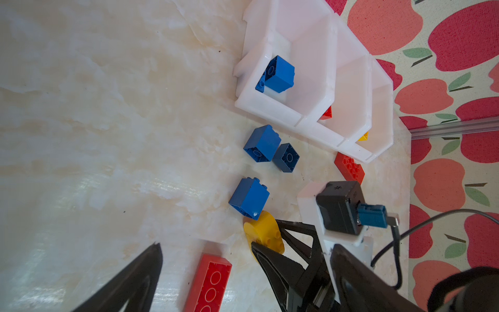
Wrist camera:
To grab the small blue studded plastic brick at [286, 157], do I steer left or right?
right

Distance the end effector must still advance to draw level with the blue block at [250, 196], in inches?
4.3

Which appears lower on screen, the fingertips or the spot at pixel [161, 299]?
the spot at pixel [161, 299]

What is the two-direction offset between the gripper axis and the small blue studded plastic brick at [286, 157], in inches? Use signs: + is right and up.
(2.5, -1.6)

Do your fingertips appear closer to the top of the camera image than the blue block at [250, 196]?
no

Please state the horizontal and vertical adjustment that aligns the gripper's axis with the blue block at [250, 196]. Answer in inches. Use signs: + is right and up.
(0.2, -2.2)

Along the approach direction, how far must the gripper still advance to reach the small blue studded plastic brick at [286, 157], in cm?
17.8

